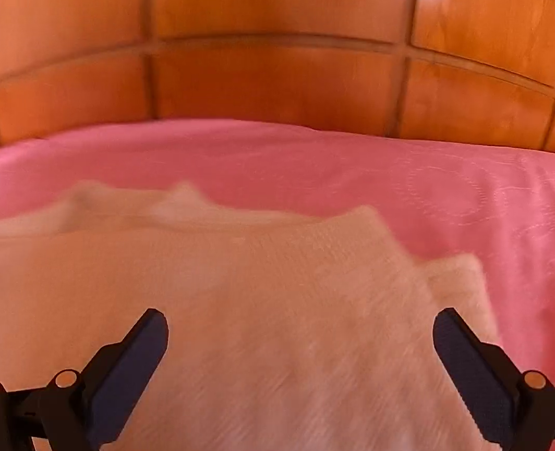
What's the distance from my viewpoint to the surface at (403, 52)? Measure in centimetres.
41.3 cm.
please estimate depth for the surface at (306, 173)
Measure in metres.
0.369 m.
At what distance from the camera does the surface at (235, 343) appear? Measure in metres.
0.200 m.
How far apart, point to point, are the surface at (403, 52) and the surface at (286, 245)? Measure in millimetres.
373 mm.
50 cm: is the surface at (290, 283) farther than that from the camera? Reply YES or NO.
NO.
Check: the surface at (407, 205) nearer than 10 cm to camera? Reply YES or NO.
NO.
